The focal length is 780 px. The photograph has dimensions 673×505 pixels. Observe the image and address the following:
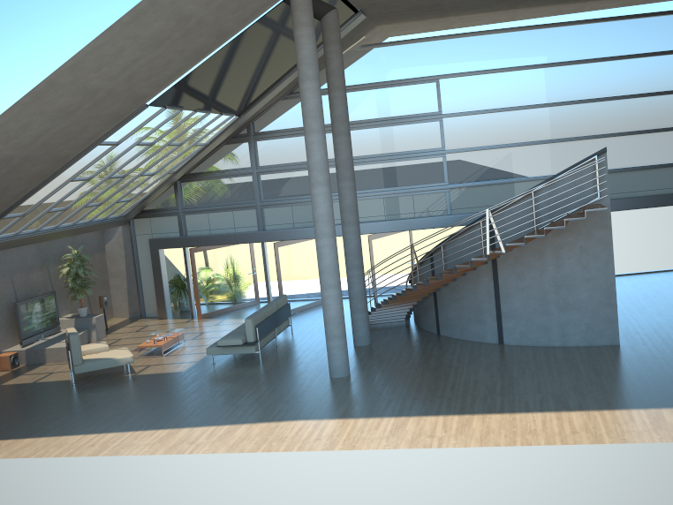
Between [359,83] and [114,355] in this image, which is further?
[359,83]

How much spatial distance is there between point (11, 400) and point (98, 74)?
22.6ft

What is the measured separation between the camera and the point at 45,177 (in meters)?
14.7

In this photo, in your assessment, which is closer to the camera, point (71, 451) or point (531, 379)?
point (71, 451)

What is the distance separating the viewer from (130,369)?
1651 cm

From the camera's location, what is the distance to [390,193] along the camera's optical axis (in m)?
19.9

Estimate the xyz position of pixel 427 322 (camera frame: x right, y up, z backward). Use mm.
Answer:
(1981, -1535, -17130)

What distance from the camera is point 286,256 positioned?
67.8ft

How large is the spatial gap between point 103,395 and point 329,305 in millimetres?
4567

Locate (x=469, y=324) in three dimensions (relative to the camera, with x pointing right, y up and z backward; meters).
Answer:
(2.68, -1.45, -15.80)

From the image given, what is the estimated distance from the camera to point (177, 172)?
20436 millimetres

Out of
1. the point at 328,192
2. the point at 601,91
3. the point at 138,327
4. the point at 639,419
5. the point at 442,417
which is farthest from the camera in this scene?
the point at 138,327

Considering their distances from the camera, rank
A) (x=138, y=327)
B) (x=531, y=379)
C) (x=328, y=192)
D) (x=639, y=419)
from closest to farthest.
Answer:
(x=639, y=419) → (x=531, y=379) → (x=328, y=192) → (x=138, y=327)

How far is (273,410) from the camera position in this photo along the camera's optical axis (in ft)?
41.4

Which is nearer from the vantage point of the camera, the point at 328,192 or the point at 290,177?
the point at 328,192

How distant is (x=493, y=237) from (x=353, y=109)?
291 inches

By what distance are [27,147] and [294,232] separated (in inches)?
339

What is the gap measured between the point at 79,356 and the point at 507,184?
10.8m

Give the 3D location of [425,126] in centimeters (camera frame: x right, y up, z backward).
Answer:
(223, 316, -1959)

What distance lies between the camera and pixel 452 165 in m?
19.6

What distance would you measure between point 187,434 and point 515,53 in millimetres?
12503

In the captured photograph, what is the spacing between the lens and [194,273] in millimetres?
21275

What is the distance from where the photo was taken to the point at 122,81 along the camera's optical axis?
41.3 ft
